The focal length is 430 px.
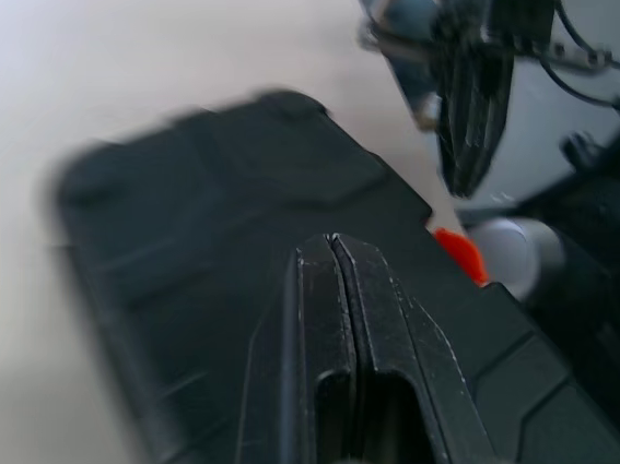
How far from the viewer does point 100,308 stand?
0.483 feet

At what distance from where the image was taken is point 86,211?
16.4cm

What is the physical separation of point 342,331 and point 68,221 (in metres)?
0.141

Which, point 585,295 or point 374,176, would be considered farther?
point 585,295

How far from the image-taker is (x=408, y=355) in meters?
0.062

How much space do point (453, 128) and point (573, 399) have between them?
5.40 inches

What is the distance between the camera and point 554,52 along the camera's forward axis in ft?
0.715

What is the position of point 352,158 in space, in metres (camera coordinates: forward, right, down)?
(0.215, 0.021, -0.036)

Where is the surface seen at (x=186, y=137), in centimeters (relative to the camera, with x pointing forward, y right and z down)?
(20.0, -5.8, -4.5)

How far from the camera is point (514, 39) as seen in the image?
215mm

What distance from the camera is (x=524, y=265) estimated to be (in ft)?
1.377

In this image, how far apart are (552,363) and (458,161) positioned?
10.6 centimetres

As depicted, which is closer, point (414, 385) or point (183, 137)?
point (414, 385)

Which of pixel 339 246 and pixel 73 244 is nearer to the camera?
pixel 339 246

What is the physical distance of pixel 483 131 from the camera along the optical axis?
0.715 ft

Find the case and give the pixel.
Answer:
(188, 215)

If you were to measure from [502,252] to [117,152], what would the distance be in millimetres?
380

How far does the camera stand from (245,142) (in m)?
0.206
